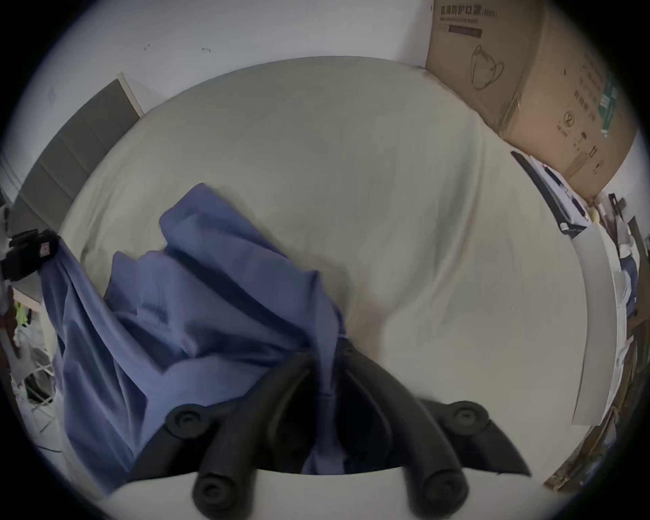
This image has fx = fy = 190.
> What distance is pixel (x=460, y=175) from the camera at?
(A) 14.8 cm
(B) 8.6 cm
(A)
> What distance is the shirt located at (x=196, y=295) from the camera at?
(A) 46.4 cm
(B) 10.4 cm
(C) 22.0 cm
(B)
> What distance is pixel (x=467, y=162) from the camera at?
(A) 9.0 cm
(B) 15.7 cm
(B)
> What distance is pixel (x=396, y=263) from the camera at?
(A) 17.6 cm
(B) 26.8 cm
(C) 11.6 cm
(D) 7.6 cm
(C)
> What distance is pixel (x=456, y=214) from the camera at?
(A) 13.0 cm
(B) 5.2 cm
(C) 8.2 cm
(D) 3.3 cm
(A)
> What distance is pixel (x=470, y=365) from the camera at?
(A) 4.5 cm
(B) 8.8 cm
(B)
